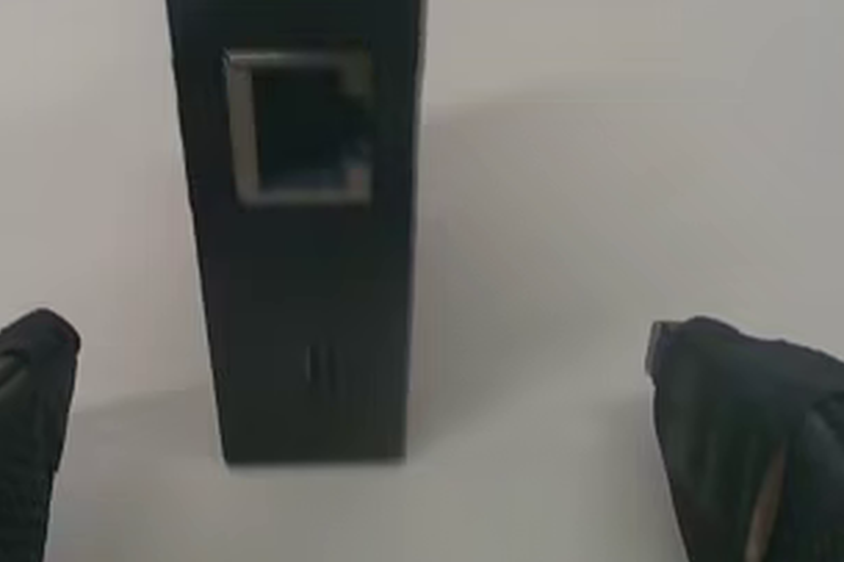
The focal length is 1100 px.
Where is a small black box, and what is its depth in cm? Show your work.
Position in the image: (297, 106)
Edge pixels: (181, 116), (416, 116)
Size in pixels = 416 − 181 = 235 px
Physical size ≈ 1.9 cm
Depth = focal length × physical size ÷ size in pixels = 1100 × 1.9 ÷ 235 = 8.9 cm
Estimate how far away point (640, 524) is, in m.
0.10
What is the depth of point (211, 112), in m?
0.09
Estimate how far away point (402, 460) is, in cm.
11.3
